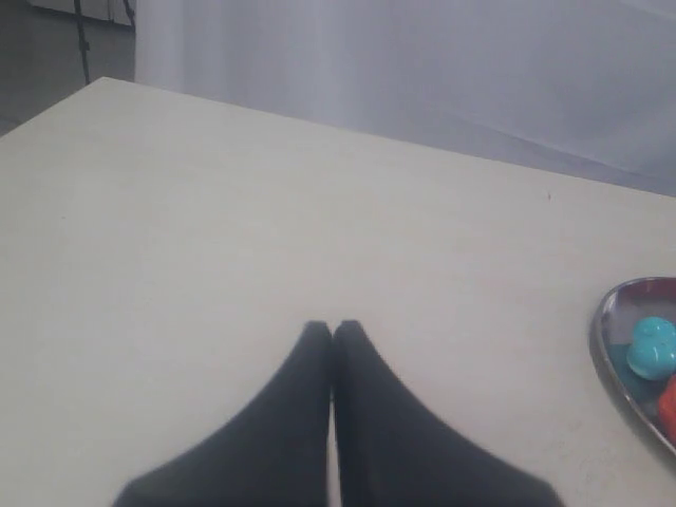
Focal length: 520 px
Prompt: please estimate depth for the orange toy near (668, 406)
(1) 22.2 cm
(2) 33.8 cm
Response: 2

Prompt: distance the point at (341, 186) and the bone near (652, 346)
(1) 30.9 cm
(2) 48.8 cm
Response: 1

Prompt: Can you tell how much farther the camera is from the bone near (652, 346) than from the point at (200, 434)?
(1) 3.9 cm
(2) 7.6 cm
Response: 2

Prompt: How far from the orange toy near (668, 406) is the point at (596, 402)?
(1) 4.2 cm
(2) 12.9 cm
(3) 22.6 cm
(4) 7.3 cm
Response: 1

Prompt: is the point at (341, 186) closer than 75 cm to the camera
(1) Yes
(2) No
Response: 1

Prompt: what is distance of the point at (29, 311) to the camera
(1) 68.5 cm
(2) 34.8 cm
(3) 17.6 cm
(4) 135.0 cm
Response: 2

